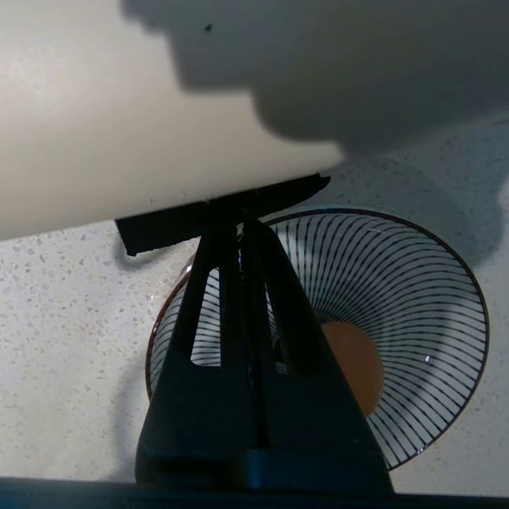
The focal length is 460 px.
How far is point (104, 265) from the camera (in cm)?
24.6
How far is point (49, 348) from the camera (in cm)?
26.7
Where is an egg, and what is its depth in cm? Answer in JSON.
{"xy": [350, 341], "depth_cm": 24.3}
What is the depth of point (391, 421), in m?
0.281
